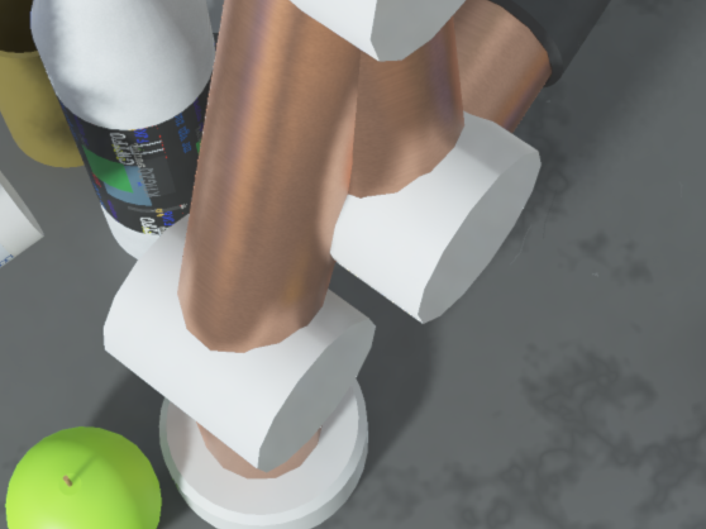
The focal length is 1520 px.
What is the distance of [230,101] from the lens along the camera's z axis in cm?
50.5

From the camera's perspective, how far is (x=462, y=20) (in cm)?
57.0

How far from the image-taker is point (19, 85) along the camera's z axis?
2.476 ft

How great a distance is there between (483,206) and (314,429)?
0.507ft

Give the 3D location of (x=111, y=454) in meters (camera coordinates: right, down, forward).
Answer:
(-0.111, 0.088, 0.703)

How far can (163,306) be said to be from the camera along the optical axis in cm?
60.5

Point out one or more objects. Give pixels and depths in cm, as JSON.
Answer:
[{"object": "bottle", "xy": [123, 51], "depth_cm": 62.6}]

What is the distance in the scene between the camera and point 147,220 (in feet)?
2.48

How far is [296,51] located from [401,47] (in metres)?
0.03

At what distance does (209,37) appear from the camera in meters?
0.67

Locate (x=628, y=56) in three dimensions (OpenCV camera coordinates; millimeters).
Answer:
(153, -116, 852)

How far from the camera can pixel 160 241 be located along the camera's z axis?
612 millimetres

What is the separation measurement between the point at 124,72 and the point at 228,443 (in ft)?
0.52

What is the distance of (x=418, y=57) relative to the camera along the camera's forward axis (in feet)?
1.61
